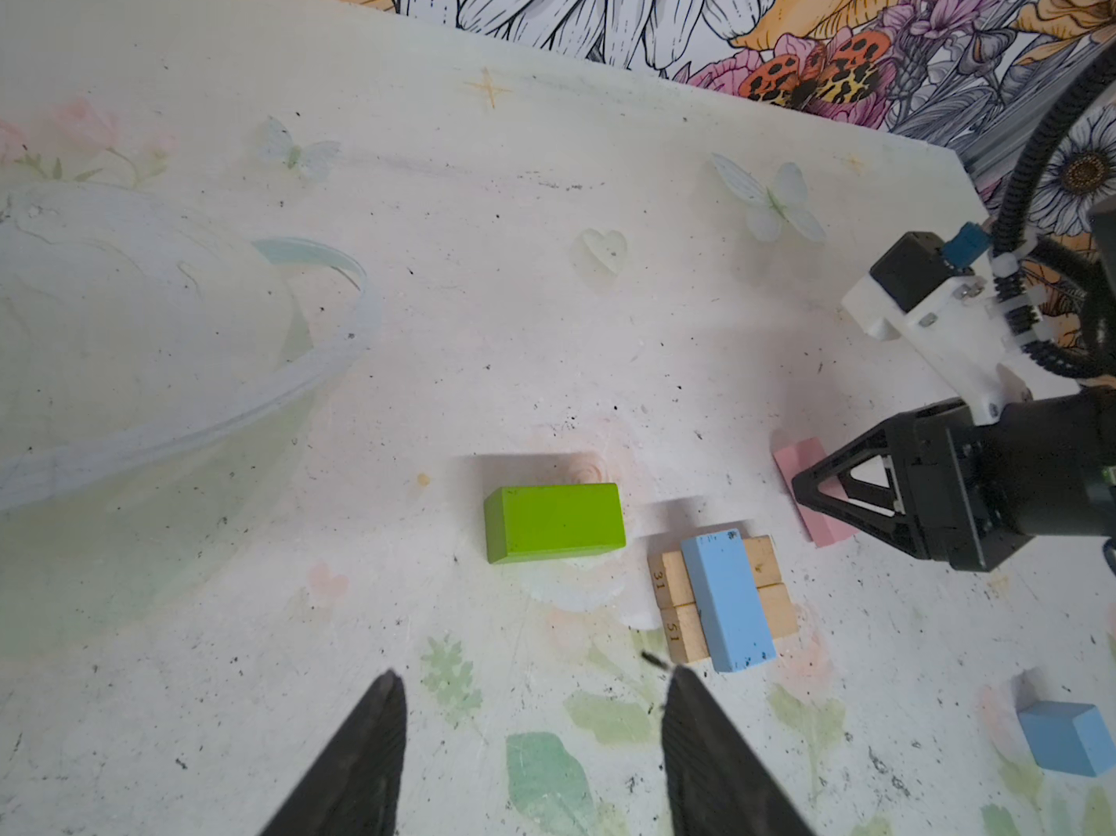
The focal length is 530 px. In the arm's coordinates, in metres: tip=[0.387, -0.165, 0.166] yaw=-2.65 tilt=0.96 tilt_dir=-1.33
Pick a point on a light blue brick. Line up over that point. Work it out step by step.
Light blue brick: at (721, 575)
Spot straight below the gripper: (409, 689)
Error right in the picture ≈ 0.144 m
Error up in the picture ≈ 0.046 m
Picture right, in the arm's axes = (cos(yaw), sin(yaw)) = (cos(-2.65), sin(-2.65)) = (-0.882, -0.472)
Picture up, in the arm's axes = (-sin(yaw), cos(yaw)) = (0.472, -0.882)
Move = error right · picture right + error up · picture up = 0.144 · (-0.882, -0.472) + 0.046 · (0.472, -0.882) = (-0.105, -0.109) m
Goal = tip + move = (0.387, -0.165) + (-0.105, -0.109) = (0.282, -0.274) m
Length of the move = √((-0.105)² + (-0.109)²) = 0.151 m
Lined up already (within 0.02 m)? 0.151 ≥ 0.02, so no
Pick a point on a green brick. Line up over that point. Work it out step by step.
Green brick: at (538, 520)
Spot straight below the gripper: (409, 689)
Error right in the picture ≈ 0.047 m
Error up in the picture ≈ 0.064 m
Picture right, in the arm's axes = (cos(yaw), sin(yaw)) = (cos(-2.65), sin(-2.65)) = (-0.882, -0.472)
Picture up, in the arm's axes = (-sin(yaw), cos(yaw)) = (0.472, -0.882)
Move = error right · picture right + error up · picture up = 0.047 · (-0.882, -0.472) + 0.064 · (0.472, -0.882) = (-0.011, -0.079) m
Goal = tip + move = (0.387, -0.165) + (-0.011, -0.079) = (0.376, -0.244) m
Length of the move = √((-0.011)² + (-0.079)²) = 0.080 m
Lined up already (within 0.02 m)? 0.080 ≥ 0.02, so no
